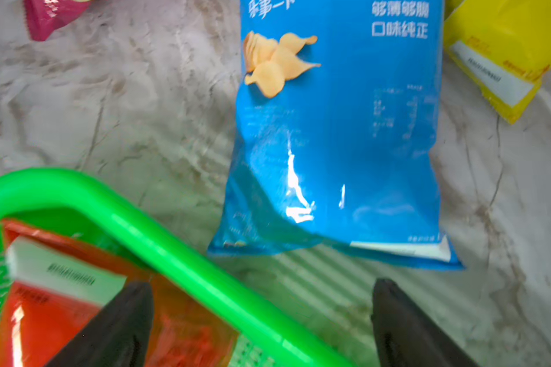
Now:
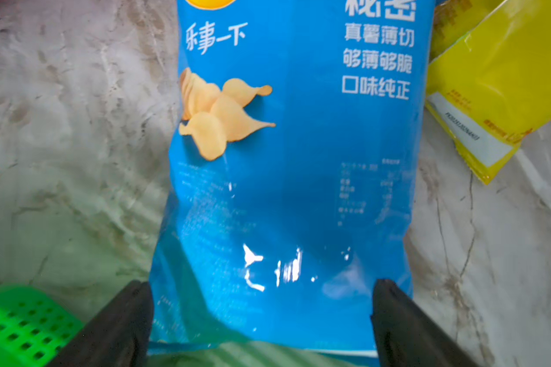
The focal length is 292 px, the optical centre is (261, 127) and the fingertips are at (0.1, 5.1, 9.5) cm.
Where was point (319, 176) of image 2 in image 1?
[356, 101]
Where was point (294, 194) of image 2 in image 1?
[338, 115]
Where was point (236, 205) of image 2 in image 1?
[294, 126]
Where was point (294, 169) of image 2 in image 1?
[337, 96]
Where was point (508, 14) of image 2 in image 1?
out of view
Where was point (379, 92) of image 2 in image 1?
[402, 33]
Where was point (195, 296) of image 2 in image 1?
[264, 203]
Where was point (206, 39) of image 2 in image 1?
[265, 6]
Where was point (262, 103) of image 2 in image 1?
[310, 50]
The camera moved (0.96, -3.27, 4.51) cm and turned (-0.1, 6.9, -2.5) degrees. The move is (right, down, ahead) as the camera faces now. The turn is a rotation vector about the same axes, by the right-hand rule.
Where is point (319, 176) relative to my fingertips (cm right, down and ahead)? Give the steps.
Match in image 1: (356, 101)
Lens distortion: small
Corrected for the turn = (356, 101) rotated by (0.1, -6.9, 2.5) degrees = (319, 105)
Parallax in y = 105 - 176 = -71 px
Pixels from centre = 105 - 127 = -22 px
Depth = (focal length * move down - pixels from centre * move ahead) / parallax = (292 * (-3.27) - (-22) * 4.51) / (-71) = (-954.84 - (-99.22)) / (-71) = -855.62 / (-71) = 12.1 cm
Right of the camera = (x - centre x) * depth / focal length = (319 - 261) * 12.1 / 292 = 2.4 cm
Down from the camera = (y - centre y) * depth / focal length = (176 - 127) * 12.1 / 292 = 2.0 cm
Offset = (right, down, depth) - fingertips = (2.4, 2.0, 12.1) - (0.1, 5.1, 9.5) = (2.3, -3.1, 2.6) cm
Would closing now pinch that exact spot? no
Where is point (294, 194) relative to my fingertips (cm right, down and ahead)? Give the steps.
Match in image 1: (338, 115)
Lens distortion: small, but non-square pixels can throw off triangulation
Estimated depth ~ 12.9 cm
Right of the camera ~ 1.5 cm
Down from the camera ~ 2.8 cm
Offset = (right, down, depth) - fingertips = (1.5, 2.8, 12.9) - (0.1, 5.1, 9.5) = (1.4, -2.3, 3.4) cm
Would closing now pinch that exact spot? no
